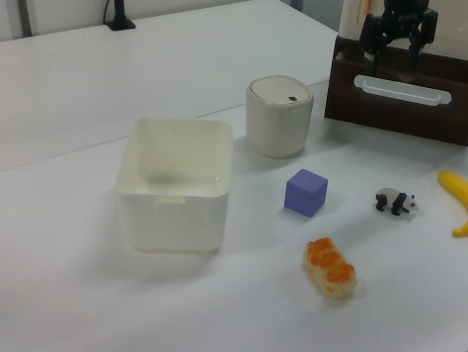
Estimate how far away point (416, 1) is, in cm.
98.4
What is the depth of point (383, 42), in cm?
102.5
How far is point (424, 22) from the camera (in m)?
1.063
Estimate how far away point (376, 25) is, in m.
1.000
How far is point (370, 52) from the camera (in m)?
1.033
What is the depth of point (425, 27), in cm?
107.7
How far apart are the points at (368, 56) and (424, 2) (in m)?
0.129
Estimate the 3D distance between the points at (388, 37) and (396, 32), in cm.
1.6
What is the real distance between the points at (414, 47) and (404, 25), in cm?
7.9
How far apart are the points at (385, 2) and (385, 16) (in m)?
0.023
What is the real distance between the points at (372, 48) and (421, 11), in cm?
10.0
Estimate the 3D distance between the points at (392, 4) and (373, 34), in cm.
5.7
